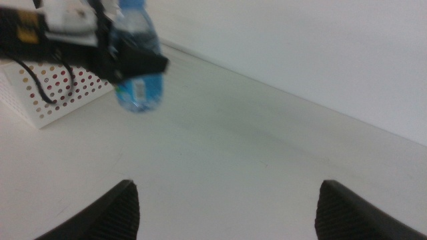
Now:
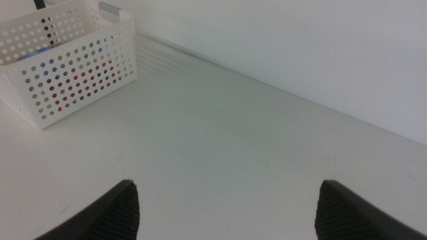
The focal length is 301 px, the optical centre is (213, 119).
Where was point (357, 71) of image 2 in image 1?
[357, 71]
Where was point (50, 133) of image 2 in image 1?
[48, 132]
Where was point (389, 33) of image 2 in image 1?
[389, 32]
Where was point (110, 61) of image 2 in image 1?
hidden
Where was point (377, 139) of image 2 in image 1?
[376, 139]
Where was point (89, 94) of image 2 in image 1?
[86, 93]
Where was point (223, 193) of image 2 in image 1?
[222, 193]
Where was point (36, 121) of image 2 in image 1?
[34, 120]
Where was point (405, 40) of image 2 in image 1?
[405, 40]
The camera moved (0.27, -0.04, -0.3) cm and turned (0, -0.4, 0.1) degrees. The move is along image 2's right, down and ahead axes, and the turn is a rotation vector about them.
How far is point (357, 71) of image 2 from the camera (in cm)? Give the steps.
Same point in image 1: (357, 71)
Lens distortion: small
Corrected for the turn = (357, 71) rotated by (0, 0.4, -0.1) degrees = (360, 71)
Shift in x = 360 - 357 = 3 px, too small to triangulate
Estimated depth ≈ 54.9 cm
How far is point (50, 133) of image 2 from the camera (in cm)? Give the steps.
Same point in image 1: (48, 132)
Lens distortion: small
Corrected for the turn = (48, 132) rotated by (0, 0.4, -0.1) degrees = (51, 132)
Shift in x = 51 - 50 = 1 px, too small to triangulate
Estimated depth ≈ 56.7 cm
